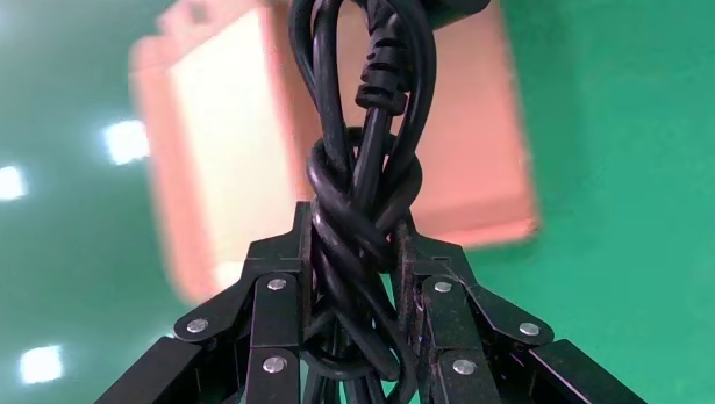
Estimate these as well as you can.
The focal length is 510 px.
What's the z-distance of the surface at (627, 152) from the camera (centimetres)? 40.2
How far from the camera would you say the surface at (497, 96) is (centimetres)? 43.8
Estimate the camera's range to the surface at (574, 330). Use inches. 16.6
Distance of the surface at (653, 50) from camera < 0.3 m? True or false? false
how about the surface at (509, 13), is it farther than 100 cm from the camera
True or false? false
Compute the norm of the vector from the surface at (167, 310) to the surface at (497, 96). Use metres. 0.455
